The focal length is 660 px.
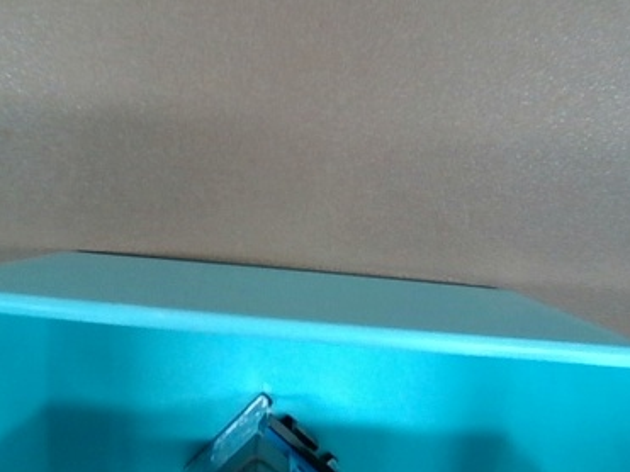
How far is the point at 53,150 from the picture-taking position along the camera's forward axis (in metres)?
0.167

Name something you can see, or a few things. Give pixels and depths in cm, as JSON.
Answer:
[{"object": "cyan box", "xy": [253, 318], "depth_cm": 10.6}]

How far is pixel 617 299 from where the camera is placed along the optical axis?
0.581ft

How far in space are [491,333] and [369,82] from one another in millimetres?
80

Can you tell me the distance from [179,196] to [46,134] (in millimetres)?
37

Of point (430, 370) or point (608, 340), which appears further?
point (430, 370)

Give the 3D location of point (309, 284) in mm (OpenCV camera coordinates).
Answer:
(-1, 11, 150)

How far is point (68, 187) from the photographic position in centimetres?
16.8

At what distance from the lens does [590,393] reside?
0.138 metres

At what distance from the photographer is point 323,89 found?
166 mm

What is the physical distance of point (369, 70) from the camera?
0.545ft

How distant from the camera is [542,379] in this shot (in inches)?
6.38

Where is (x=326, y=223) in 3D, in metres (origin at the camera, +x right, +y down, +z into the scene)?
(0.003, -0.003, 0.171)

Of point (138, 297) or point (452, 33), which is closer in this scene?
point (138, 297)

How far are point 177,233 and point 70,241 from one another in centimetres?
2.8

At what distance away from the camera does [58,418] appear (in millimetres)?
176

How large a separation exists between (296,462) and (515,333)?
0.067 meters
